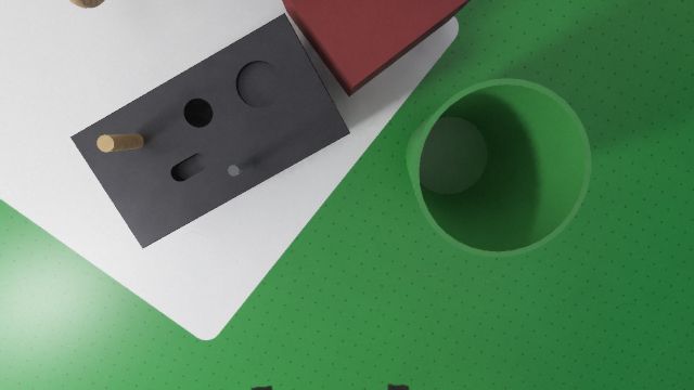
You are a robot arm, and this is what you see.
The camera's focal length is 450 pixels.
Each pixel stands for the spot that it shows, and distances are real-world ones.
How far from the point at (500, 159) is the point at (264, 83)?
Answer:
17.1 centimetres
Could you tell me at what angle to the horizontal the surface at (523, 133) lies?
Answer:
83°
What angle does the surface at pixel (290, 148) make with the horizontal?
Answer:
0°
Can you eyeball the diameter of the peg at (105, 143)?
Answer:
0.8 centimetres
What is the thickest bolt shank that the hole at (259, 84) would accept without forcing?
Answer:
2.6 centimetres
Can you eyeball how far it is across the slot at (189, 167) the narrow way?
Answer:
1.0 centimetres
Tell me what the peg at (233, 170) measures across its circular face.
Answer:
0.5 centimetres
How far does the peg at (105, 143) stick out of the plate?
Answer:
3.5 centimetres
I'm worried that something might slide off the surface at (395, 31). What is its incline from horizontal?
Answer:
0°
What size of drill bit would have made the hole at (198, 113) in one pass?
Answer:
1.7 centimetres
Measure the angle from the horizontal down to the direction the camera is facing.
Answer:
81°
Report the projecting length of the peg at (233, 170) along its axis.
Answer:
4.0 centimetres
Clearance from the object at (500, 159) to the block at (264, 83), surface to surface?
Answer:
3.7 centimetres
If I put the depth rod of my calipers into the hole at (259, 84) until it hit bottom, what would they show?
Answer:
0.6 centimetres
